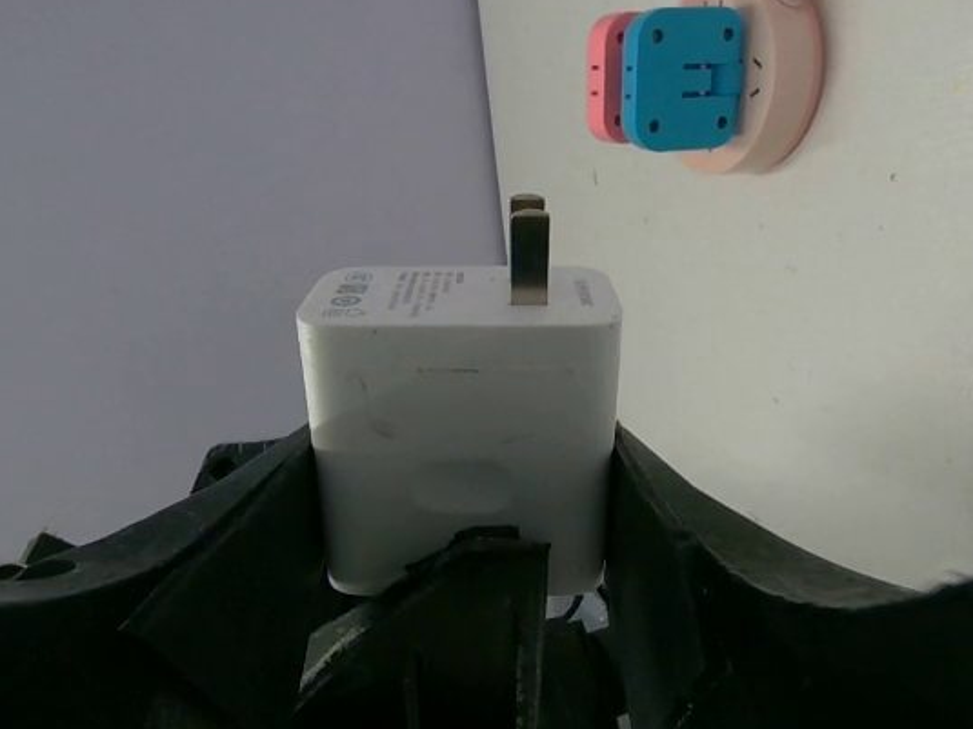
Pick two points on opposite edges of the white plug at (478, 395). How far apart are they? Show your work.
Actual span ≈ 5.2 cm
Opposite edges: (308, 395), (615, 395)
Span in pixels = 615 − 308 = 307 px
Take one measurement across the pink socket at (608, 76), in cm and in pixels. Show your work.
Actual span ≈ 6.1 cm
Opposite edges: (603, 140), (613, 13)
Span in pixels = √((613 − 603)² + (140 − 13)²) = 127 px
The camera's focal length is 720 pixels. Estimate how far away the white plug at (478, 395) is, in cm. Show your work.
Distance = focal length × actual span / span in pixels = 720 × 5.2 / 307 = 12.2 cm
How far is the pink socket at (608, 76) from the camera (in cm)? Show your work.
Distance = focal length × actual span / span in pixels = 720 × 6.1 / 127 = 34.6 cm
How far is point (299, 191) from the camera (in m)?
0.707
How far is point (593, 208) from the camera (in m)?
0.578
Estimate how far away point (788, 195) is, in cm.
37.1
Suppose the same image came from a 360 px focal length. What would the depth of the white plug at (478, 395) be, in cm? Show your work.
Distance = focal length × actual span / span in pixels = 360 × 5.2 / 307 = 6.1 cm
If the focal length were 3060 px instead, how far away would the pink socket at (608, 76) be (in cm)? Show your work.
Distance = focal length × actual span / span in pixels = 3060 × 6.1 / 127 = 147.0 cm
